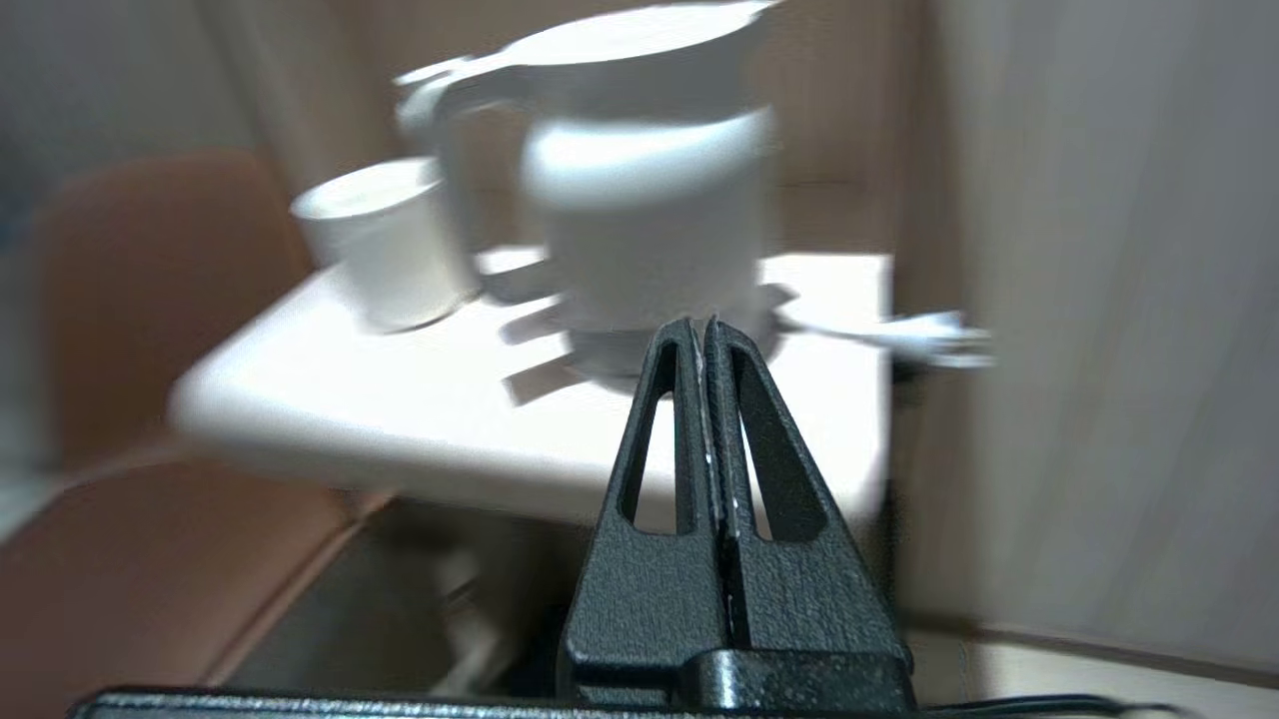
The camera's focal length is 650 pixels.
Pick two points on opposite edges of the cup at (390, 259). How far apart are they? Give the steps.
Actual span ≈ 13.4 cm
Edge pixels: (359, 170), (414, 328)
Apparent span = √((414 − 359)² + (328 − 170)²) = 167 px
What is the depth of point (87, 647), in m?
0.636
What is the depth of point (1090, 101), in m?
0.406
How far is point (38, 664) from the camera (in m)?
0.631
